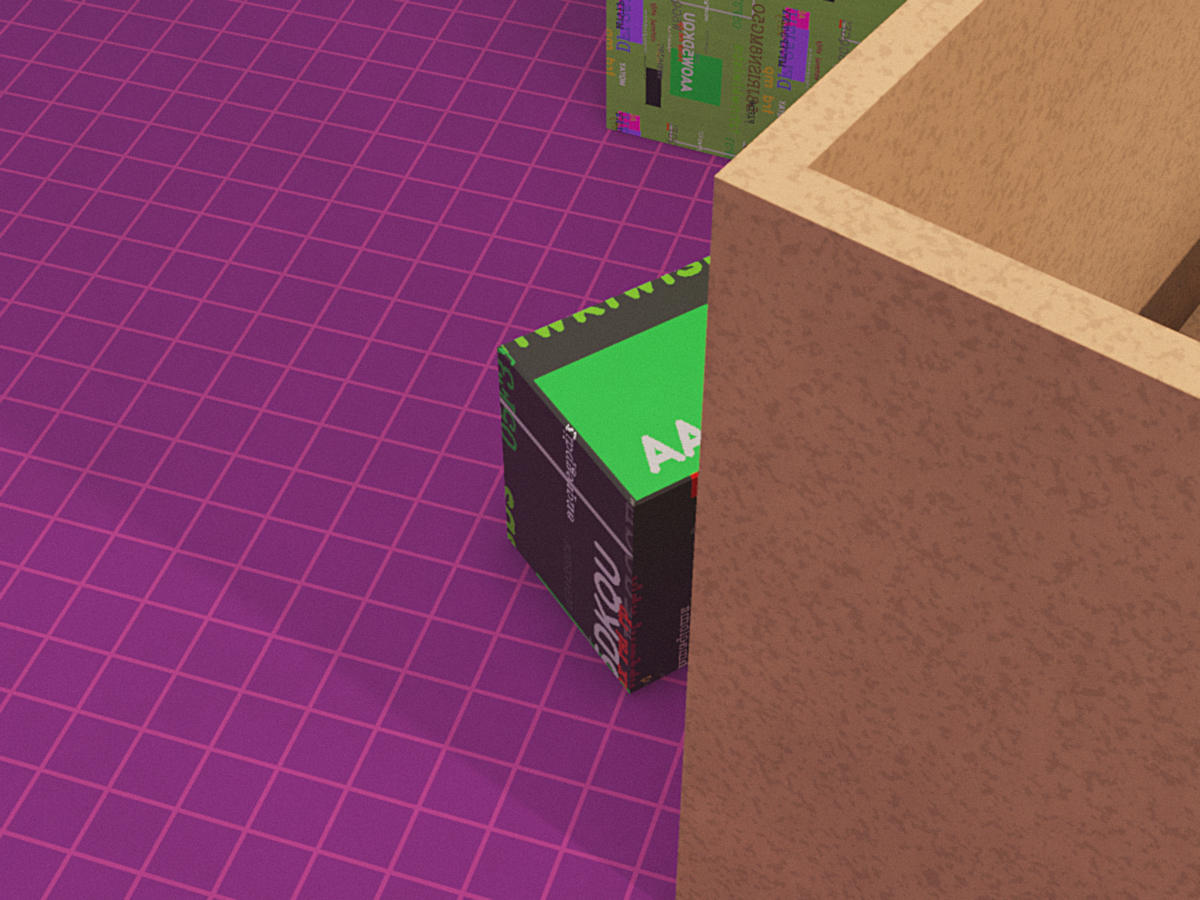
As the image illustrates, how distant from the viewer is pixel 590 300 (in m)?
0.599

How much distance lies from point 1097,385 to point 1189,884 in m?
0.104

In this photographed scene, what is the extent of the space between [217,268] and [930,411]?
1.179 ft

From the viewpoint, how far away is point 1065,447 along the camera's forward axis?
11.15 inches

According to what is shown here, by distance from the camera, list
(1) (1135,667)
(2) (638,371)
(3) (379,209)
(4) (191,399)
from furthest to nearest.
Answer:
(3) (379,209), (4) (191,399), (2) (638,371), (1) (1135,667)

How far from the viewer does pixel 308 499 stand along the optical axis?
54.3cm

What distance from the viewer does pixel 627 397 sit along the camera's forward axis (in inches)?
18.38

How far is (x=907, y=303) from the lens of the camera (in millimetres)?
285

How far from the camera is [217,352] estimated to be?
583 millimetres

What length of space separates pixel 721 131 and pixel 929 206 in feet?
0.968

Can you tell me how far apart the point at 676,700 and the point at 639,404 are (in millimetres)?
82

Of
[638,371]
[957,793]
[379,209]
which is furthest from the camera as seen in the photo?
[379,209]

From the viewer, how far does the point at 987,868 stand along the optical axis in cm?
36.3

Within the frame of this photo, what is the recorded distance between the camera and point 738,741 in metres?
0.390

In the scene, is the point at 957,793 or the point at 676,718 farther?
the point at 676,718

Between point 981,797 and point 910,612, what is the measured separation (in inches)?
1.71

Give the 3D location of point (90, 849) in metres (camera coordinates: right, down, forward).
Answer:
(-0.122, 0.096, 0.467)

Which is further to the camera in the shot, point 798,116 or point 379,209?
point 379,209

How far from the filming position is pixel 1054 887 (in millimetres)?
353

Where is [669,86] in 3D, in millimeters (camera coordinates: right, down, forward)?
(23, -118, 633)

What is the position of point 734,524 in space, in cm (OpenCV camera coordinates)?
(2.4, 1.3, 34.6)

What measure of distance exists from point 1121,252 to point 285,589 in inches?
9.18

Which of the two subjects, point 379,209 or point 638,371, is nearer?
point 638,371
